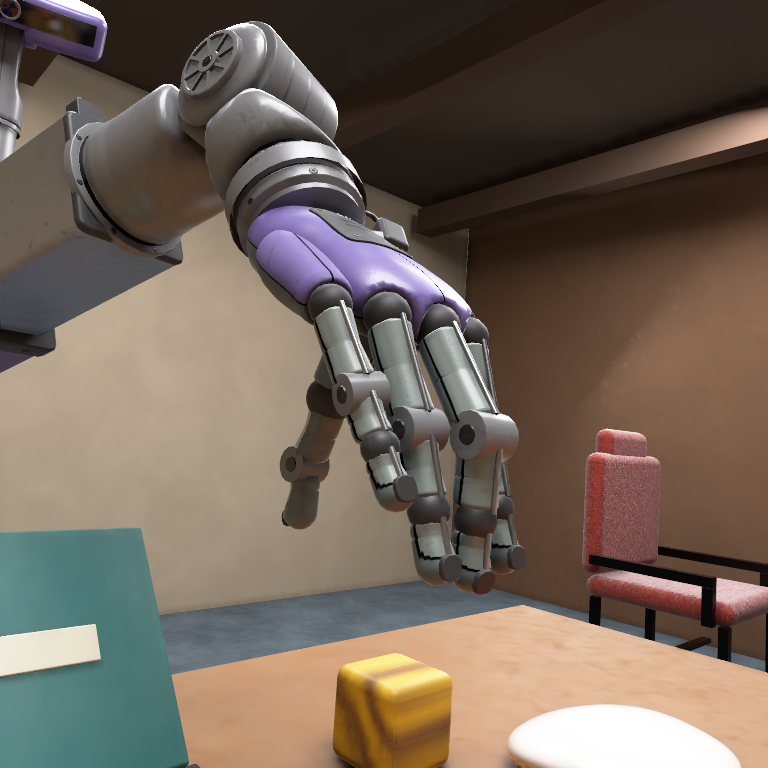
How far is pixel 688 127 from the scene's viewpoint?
320.6 centimetres

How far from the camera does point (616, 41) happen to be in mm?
2714

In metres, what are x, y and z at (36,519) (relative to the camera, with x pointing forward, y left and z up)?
(2.987, 1.597, -0.623)

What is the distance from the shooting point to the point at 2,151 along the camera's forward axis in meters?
0.809

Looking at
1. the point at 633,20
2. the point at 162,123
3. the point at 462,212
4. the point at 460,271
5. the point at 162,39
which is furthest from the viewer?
the point at 460,271

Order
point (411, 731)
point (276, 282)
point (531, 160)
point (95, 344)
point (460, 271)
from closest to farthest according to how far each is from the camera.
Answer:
1. point (276, 282)
2. point (411, 731)
3. point (95, 344)
4. point (531, 160)
5. point (460, 271)

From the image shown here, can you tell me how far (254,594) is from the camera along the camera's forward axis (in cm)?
375.0

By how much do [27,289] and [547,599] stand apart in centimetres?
430.6

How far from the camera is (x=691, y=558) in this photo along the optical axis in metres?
3.031

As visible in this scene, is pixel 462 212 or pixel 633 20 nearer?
pixel 633 20

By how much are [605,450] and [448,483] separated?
2.109 metres

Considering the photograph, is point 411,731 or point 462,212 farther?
point 462,212

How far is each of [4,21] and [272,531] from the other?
3.337 meters

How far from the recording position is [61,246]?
365 mm

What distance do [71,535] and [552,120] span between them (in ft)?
11.539

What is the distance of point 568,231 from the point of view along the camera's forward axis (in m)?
4.435

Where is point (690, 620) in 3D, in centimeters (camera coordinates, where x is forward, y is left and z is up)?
(358.0, -168.8, -130.3)

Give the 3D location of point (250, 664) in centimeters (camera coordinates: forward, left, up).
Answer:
(59.7, 12.3, -25.8)

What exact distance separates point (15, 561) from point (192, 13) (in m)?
2.950

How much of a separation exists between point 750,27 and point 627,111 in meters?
0.723

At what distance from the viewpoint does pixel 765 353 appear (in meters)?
3.451

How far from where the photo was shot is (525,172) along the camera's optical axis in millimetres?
4047
